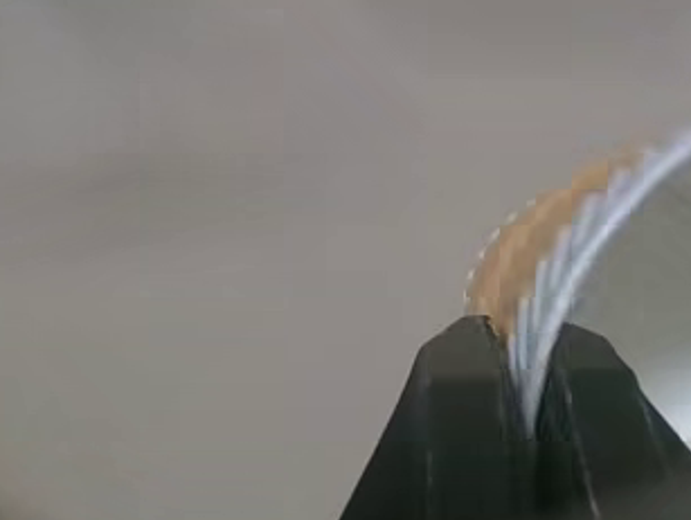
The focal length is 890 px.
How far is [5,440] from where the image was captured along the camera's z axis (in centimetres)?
19.4

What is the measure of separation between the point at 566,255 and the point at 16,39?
0.150 m

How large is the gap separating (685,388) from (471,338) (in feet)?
0.299

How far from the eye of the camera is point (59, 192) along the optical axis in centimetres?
19.4

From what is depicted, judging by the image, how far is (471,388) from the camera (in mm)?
73

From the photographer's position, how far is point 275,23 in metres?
0.202

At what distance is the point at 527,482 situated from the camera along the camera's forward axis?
0.073 meters

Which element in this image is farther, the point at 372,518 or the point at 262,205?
the point at 262,205

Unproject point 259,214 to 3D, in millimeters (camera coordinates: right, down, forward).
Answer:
(-19, -10, 203)

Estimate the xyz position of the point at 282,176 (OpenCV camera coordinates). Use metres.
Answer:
(-0.014, -0.019, 0.204)

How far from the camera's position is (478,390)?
0.240 ft

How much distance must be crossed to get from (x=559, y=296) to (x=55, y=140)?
144mm

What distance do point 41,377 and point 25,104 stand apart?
5.8 cm

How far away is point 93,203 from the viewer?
0.641 feet

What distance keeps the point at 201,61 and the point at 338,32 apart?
0.032 metres

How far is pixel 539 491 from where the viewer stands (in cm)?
7.2

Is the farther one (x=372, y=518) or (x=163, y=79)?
(x=163, y=79)

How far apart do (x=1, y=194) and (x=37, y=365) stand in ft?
0.121

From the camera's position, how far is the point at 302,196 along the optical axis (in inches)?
8.08

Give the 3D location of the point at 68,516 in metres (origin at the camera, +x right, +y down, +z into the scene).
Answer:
(-0.060, 0.056, 0.197)
